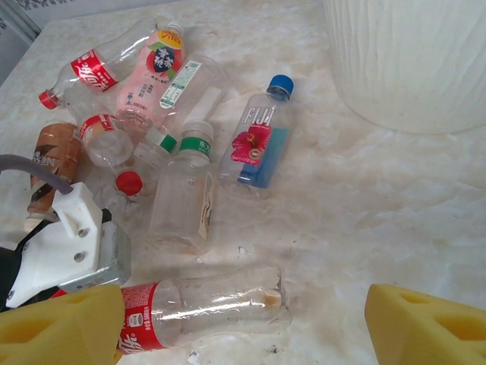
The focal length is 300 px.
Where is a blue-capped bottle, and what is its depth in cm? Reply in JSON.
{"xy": [254, 152], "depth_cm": 31.2}
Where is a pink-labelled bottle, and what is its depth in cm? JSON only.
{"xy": [108, 64], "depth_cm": 50.7}
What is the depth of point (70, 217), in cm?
20.1
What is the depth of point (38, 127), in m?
0.552
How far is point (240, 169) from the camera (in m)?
0.314
